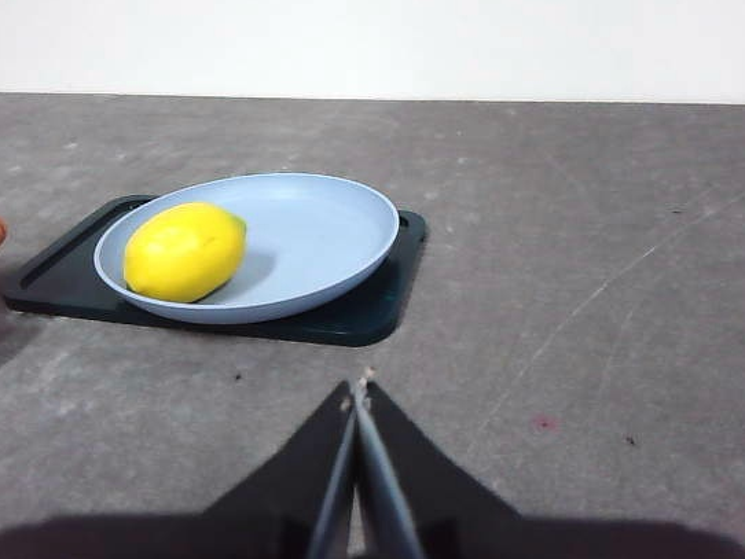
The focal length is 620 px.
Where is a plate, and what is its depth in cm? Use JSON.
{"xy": [323, 231], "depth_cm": 45.0}
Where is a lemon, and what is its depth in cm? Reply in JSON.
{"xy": [188, 247], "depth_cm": 35.3}
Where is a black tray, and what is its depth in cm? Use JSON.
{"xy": [58, 284], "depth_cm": 41.7}
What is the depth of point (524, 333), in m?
0.35
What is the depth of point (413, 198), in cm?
51.8
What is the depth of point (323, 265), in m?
0.41
